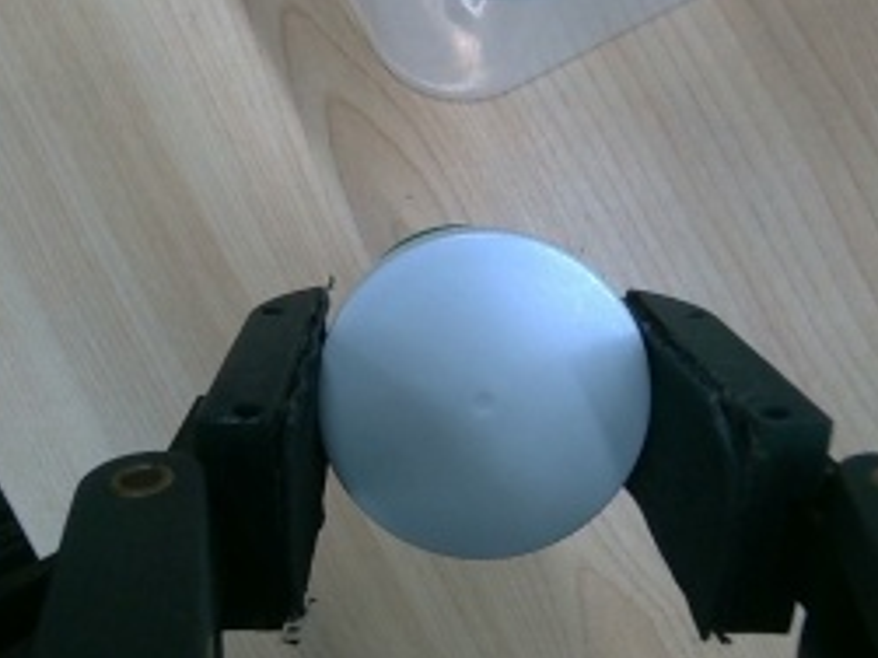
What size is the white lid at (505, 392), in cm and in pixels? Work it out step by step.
Physical size ≈ 3.7 cm
Endpoints: (323, 392), (648, 392)
Size in the image = 648 - 323 = 325 px
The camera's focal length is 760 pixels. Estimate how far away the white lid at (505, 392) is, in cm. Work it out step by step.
Distance from the camera = focal length * physical size / size in the image = 760 * 3.7 / 325 = 8.7 cm
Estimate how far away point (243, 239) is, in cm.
21.0
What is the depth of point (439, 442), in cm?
8.5
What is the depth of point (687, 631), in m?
0.21
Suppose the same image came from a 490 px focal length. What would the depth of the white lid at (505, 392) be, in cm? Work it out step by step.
Distance from the camera = focal length * physical size / size in the image = 490 * 3.7 / 325 = 5.6 cm
